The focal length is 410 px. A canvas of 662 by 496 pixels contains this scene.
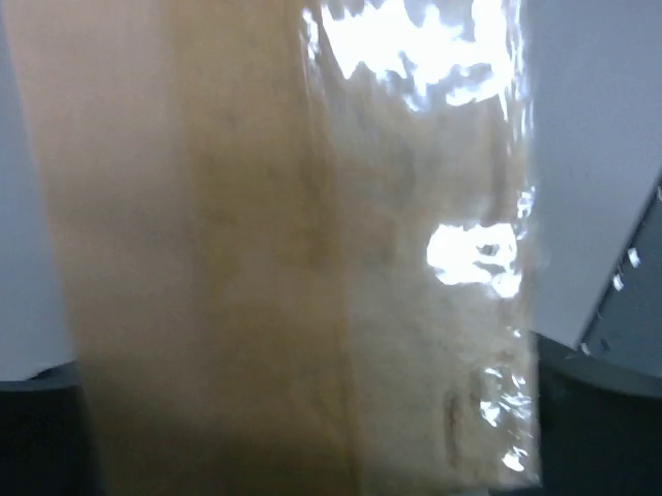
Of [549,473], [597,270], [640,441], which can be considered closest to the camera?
[640,441]

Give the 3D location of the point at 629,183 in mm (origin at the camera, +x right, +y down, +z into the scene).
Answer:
(169, -38, 230)

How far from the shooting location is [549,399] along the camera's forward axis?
0.226 ft

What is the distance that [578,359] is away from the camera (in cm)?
8.6

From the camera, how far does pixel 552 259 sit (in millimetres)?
237

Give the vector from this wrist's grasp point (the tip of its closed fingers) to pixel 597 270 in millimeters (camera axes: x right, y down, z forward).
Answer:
(154, -6, 89)

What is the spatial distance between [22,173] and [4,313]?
0.086 m

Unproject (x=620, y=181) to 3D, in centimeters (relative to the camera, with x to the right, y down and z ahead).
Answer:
(16.3, -3.9, 23.0)

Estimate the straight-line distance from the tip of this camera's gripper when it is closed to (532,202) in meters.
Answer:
0.146

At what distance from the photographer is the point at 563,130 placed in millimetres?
225

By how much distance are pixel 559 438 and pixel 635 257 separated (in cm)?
22.1

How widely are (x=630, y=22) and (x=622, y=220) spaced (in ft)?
0.353

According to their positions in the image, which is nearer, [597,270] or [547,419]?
[547,419]

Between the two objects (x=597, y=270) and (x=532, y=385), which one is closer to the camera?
(x=532, y=385)

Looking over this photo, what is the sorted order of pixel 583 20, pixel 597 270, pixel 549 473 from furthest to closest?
pixel 597 270, pixel 583 20, pixel 549 473

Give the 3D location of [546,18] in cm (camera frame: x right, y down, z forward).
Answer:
(11.3, -12.4, 21.5)

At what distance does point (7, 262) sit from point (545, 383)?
284 millimetres

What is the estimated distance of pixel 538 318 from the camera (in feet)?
0.797

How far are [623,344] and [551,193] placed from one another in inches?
4.11

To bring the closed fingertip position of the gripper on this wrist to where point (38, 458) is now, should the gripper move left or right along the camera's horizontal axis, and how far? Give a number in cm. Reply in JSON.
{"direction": "left", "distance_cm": 4.2}

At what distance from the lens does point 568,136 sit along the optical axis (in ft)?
0.739

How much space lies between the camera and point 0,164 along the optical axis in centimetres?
22.6

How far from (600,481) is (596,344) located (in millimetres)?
221

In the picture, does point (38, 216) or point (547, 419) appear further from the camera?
point (38, 216)

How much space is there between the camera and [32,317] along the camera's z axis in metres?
0.241

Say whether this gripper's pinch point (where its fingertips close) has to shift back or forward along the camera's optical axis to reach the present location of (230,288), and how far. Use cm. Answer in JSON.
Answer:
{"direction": "back", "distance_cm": 9.8}

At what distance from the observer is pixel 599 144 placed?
226 mm
